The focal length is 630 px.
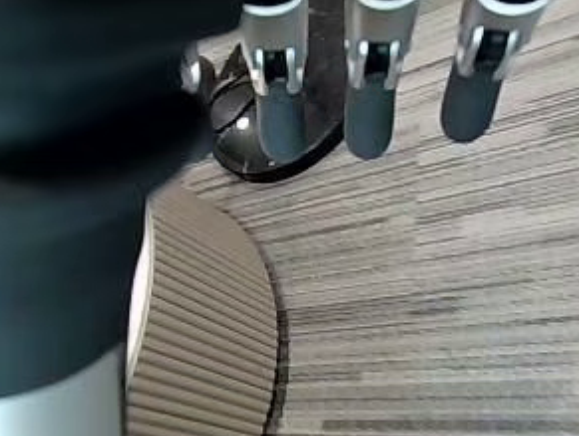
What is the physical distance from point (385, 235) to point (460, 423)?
10.06 inches

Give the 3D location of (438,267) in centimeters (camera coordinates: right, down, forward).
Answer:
(17.9, 6.2, 76.6)

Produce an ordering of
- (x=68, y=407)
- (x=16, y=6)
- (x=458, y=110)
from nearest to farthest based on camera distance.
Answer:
(x=16, y=6)
(x=68, y=407)
(x=458, y=110)

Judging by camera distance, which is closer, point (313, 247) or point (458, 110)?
point (458, 110)

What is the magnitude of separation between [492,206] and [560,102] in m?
0.142

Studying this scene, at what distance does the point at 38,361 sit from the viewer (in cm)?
5.9

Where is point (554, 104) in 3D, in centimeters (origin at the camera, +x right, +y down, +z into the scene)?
(30.9, -13.0, 77.9)

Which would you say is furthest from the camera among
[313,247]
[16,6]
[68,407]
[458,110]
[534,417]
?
[313,247]

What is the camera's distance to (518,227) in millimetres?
737

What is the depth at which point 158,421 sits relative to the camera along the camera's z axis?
61.4cm

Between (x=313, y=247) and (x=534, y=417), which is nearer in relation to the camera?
(x=534, y=417)

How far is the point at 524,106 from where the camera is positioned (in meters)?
0.798

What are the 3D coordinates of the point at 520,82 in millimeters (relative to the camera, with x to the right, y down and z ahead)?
(283, -163, 816)

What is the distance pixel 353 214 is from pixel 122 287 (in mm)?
812

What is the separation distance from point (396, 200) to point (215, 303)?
28.3 centimetres

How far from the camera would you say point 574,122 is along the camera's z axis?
0.756 meters

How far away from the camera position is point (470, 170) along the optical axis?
31.52 inches

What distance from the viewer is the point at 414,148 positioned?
859 millimetres

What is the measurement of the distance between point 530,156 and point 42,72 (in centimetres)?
78.2

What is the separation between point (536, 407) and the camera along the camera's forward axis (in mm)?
644

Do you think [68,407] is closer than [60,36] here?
No

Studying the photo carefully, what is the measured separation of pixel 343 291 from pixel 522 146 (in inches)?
10.84

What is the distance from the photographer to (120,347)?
67 millimetres
